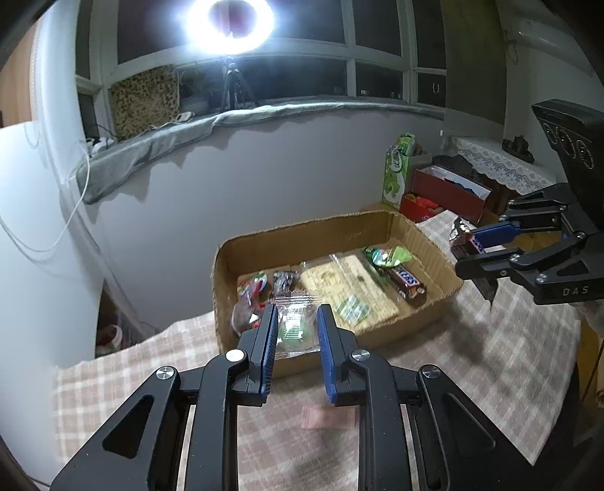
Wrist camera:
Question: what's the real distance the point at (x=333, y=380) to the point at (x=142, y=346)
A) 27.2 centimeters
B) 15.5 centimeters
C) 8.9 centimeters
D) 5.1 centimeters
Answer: A

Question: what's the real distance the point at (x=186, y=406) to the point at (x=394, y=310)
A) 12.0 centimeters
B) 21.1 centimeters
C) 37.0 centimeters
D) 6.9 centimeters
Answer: B

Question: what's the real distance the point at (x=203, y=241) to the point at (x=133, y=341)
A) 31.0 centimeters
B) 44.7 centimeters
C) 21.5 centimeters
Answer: B

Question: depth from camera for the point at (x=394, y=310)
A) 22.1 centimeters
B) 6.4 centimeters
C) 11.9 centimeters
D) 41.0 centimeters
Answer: A

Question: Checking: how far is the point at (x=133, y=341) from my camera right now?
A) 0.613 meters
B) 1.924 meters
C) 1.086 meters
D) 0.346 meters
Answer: A

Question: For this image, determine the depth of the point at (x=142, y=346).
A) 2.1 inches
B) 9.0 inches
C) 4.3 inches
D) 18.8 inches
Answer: B

